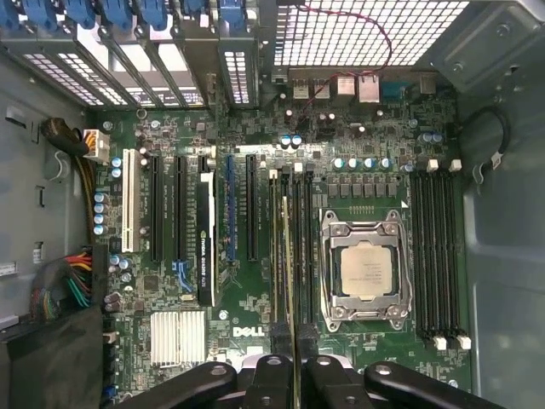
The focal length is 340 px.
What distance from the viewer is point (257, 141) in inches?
11.71

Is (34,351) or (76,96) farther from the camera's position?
(76,96)

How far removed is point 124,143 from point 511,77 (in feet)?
0.98

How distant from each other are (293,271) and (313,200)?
6.3 centimetres

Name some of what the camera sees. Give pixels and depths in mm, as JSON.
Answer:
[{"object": "motherboard", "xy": [358, 128], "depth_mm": 295}, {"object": "processor", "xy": [365, 271], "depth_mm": 284}]

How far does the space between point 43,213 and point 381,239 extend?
260 millimetres

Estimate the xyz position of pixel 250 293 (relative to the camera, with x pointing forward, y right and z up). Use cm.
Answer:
(28.8, -1.7, -7.2)

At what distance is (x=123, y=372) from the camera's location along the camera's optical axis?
0.922ft

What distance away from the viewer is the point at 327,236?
0.953ft

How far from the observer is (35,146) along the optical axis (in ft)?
0.74

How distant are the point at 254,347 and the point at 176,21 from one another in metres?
0.25

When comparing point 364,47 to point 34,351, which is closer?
point 34,351

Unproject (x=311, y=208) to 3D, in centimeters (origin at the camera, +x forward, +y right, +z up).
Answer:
(29.0, 3.4, 0.1)

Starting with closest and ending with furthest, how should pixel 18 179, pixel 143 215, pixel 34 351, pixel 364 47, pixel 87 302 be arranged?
pixel 34 351 → pixel 18 179 → pixel 364 47 → pixel 87 302 → pixel 143 215

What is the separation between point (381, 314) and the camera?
0.28m

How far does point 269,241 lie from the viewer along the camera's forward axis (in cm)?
29.0

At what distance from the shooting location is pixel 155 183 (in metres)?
0.29

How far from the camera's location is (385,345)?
0.29 metres
